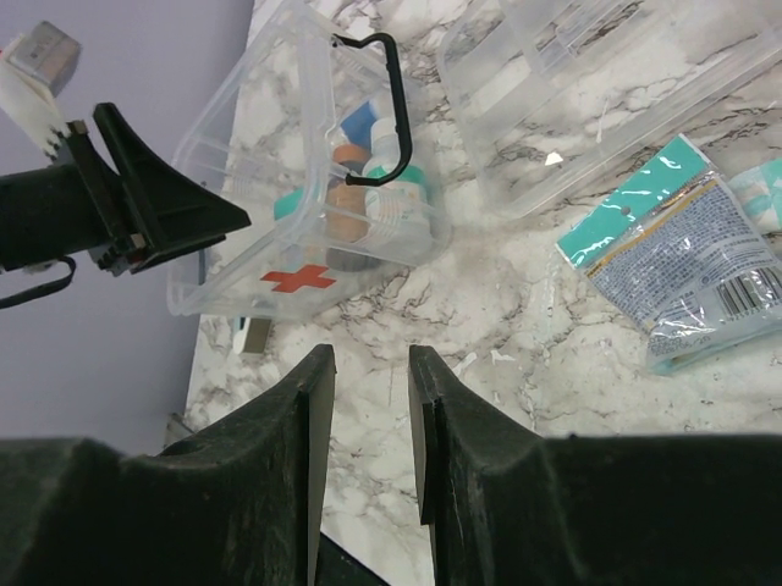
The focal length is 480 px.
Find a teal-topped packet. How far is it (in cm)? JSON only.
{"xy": [668, 247], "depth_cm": 21.3}
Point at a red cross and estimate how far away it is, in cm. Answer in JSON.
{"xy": [308, 277], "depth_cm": 35.8}
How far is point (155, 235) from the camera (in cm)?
30.8
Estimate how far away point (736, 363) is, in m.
0.21
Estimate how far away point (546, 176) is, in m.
0.29
